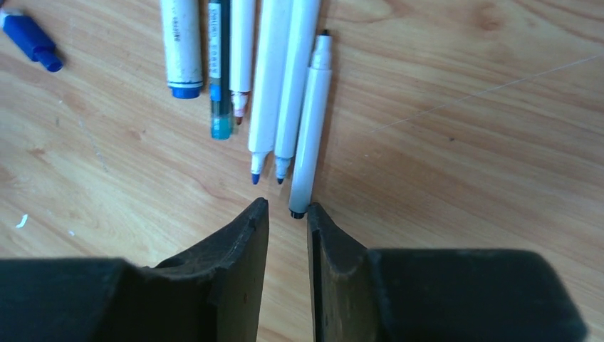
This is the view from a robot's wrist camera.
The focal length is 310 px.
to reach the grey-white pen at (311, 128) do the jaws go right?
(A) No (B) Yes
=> B
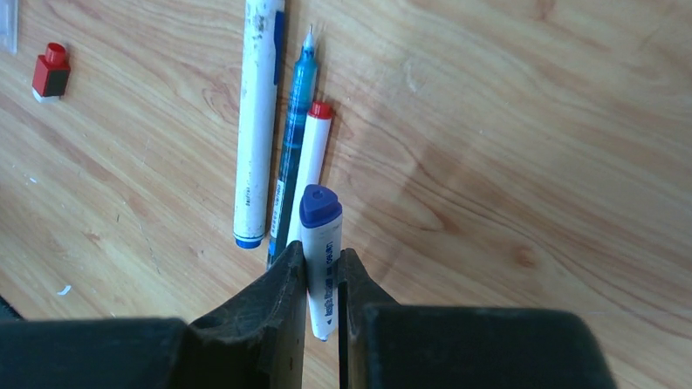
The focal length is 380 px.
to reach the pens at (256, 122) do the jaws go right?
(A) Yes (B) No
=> B
